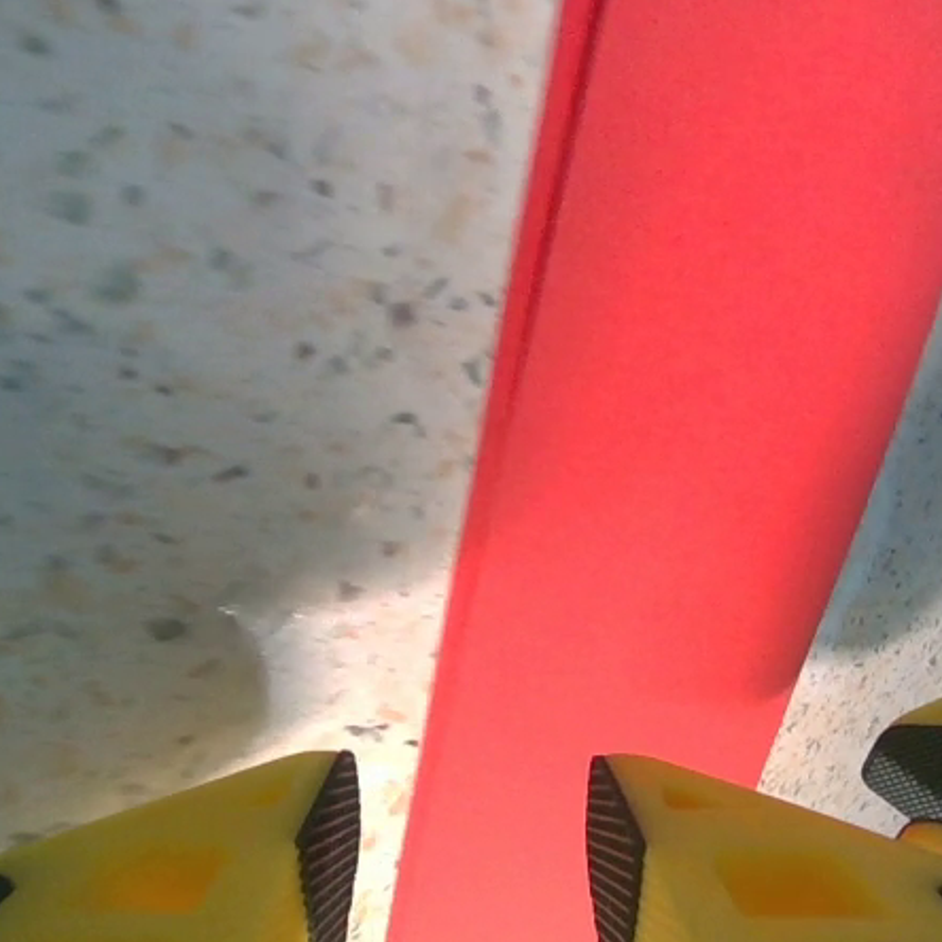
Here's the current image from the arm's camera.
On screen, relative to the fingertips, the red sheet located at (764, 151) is higher.
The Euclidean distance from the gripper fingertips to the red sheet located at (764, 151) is 9 centimetres.
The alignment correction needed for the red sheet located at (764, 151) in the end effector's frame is 4 centimetres to the right and 6 centimetres up.
